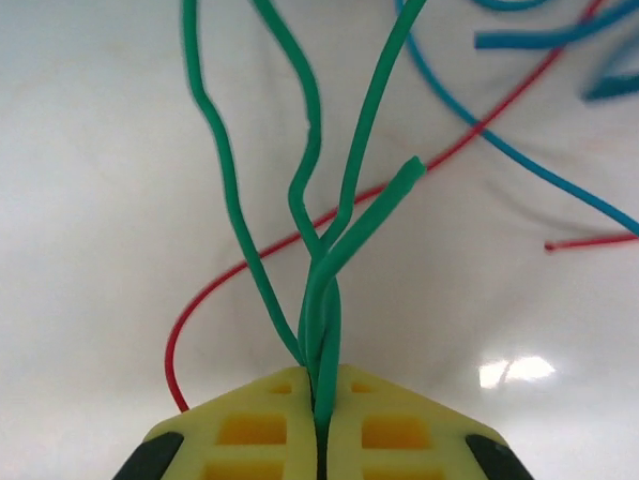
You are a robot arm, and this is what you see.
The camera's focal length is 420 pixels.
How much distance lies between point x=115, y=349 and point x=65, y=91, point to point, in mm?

69 millimeters.

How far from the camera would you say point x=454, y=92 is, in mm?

94 millimeters.

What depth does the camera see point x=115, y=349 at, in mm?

114 millimeters.

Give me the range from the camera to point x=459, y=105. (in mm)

94 millimeters.

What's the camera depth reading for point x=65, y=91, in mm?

105 millimeters.

